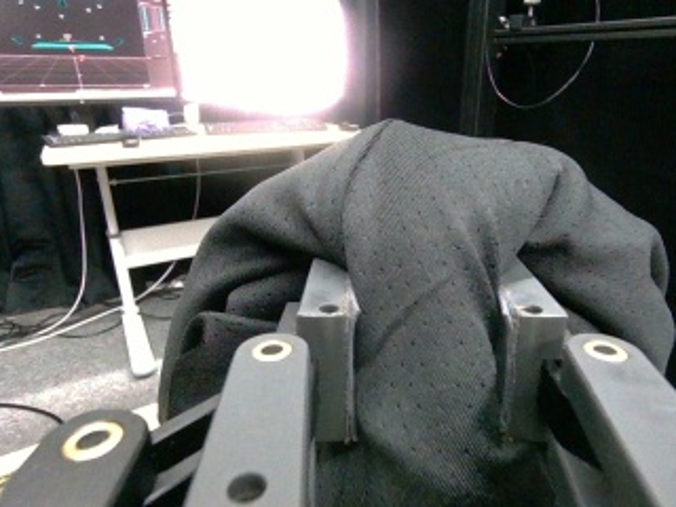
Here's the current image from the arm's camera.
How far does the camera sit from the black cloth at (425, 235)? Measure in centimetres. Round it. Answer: 9
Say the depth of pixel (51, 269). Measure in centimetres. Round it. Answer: 184
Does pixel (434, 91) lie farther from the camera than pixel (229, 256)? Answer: yes
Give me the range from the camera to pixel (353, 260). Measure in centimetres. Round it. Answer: 9
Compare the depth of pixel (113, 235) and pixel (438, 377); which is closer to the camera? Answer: pixel (438, 377)
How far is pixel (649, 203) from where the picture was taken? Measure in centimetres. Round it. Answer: 102
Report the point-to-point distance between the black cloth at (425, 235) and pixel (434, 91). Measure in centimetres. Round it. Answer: 143
